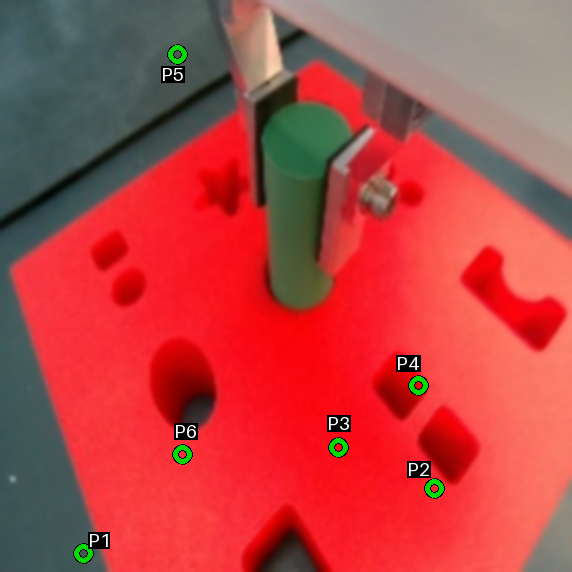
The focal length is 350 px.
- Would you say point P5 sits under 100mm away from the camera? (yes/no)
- no
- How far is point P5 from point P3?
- approximately 293mm
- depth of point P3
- approximately 138mm
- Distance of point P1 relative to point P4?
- approximately 169mm
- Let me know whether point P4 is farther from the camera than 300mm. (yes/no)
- no
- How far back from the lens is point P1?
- approximately 168mm
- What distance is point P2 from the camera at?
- approximately 129mm
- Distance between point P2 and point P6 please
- approximately 97mm
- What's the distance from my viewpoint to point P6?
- approximately 140mm
